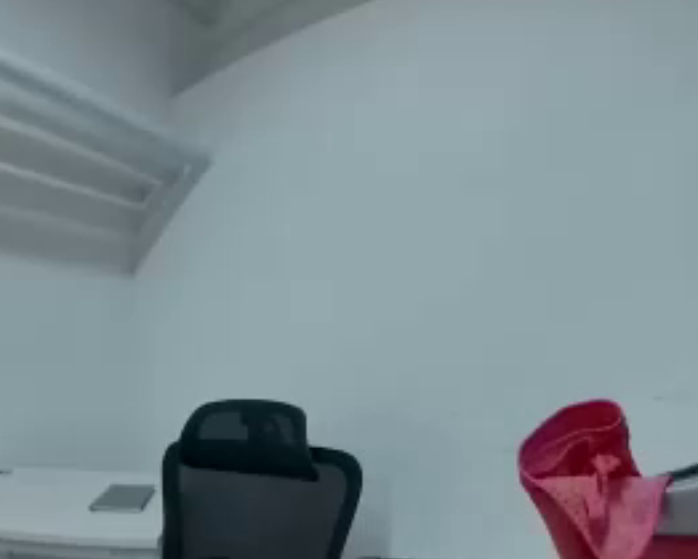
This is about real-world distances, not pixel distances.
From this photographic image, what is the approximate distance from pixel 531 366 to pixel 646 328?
0.923ft

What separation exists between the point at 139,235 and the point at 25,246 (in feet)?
1.765

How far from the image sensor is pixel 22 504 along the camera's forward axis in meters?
0.868

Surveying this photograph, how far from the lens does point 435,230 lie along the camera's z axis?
3.591 ft

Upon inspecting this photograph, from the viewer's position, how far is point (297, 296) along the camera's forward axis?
4.241ft

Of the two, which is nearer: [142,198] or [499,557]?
[499,557]

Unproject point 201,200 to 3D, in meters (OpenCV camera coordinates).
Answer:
(-0.615, -0.339, 1.671)

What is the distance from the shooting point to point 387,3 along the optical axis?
1393 mm

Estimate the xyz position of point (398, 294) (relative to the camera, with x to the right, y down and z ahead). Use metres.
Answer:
(0.136, 0.039, 1.110)

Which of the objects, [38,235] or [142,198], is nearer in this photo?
[38,235]

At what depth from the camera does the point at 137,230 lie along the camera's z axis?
75.11 inches

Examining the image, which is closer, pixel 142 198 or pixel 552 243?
pixel 552 243

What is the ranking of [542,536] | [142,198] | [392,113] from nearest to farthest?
1. [542,536]
2. [392,113]
3. [142,198]

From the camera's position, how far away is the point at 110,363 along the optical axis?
5.502ft

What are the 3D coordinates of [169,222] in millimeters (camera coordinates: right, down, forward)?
(-804, -273, 1770)

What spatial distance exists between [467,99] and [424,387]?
83.6cm

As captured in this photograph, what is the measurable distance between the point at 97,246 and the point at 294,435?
1.464m

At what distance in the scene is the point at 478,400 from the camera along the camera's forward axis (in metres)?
0.928

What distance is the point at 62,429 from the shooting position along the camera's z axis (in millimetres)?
1412

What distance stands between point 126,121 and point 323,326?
1041 millimetres

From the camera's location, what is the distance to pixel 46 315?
1480mm

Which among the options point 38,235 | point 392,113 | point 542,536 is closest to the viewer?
point 542,536

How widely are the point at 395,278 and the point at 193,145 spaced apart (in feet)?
3.566
